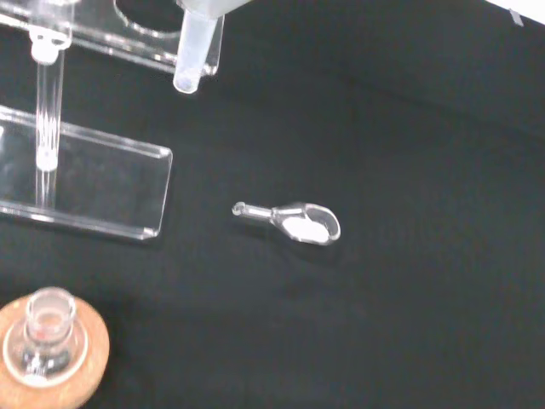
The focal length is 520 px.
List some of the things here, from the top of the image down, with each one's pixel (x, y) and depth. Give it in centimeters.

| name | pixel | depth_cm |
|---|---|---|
| clear acrylic stand | [52, 170] | 43.9 |
| clear glass scoop | [316, 224] | 50.3 |
| clear glass flask | [44, 348] | 31.9 |
| round wooden stand | [72, 394] | 33.3 |

